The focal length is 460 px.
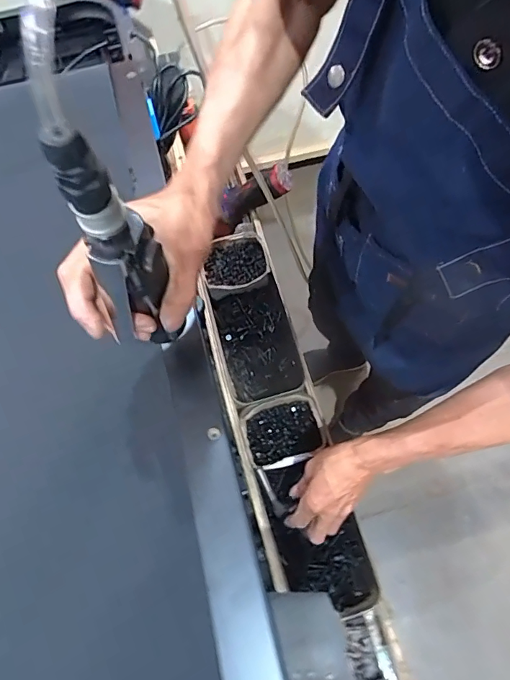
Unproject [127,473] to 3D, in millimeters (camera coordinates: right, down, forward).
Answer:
(-151, 159, 546)

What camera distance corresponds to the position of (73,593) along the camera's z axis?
461mm

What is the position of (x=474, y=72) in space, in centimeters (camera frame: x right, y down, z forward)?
(11.8, -14.4, 24.8)

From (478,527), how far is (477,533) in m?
0.02

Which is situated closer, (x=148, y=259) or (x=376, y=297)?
(x=148, y=259)

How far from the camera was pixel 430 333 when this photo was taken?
0.59 m

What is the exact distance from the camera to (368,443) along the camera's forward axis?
1.800 ft

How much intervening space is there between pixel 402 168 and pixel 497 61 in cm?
11.5

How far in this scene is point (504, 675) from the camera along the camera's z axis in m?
1.17

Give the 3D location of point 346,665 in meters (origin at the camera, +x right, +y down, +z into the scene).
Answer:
(0.084, 0.300, 0.424)

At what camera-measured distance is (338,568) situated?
2.229 ft

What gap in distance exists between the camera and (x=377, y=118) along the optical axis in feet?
1.14

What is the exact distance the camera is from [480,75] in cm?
24.7

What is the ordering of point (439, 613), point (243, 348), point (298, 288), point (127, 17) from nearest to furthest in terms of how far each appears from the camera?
1. point (243, 348)
2. point (127, 17)
3. point (439, 613)
4. point (298, 288)

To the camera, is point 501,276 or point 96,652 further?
point 96,652

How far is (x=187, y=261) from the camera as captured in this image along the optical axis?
32.6 centimetres

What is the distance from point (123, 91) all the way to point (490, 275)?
594mm

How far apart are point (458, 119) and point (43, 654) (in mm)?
547

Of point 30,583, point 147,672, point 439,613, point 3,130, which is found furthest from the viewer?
point 439,613

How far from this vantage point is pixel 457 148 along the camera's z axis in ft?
0.96

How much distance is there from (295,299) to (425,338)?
35.92 inches

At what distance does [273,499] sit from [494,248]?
487 millimetres
